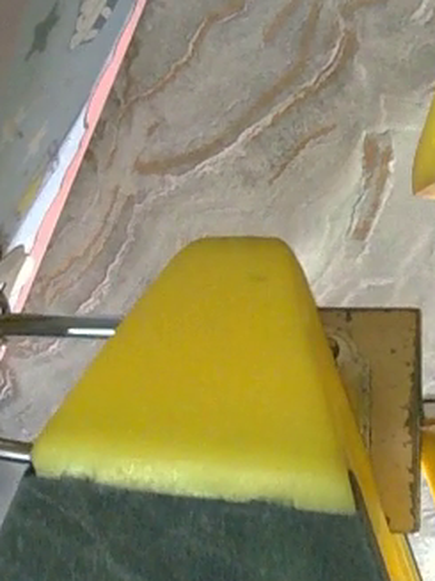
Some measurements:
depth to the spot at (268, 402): 73 mm
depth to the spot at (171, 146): 147 mm
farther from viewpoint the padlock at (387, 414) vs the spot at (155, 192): The spot at (155, 192)
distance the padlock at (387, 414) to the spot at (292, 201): 70 mm
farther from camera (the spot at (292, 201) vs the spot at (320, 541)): The spot at (292, 201)
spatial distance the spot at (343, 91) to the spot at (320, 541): 92 mm
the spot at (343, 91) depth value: 133 mm
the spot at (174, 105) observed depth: 142 mm
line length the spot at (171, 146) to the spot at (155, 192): 12 mm
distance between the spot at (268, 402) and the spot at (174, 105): 86 mm
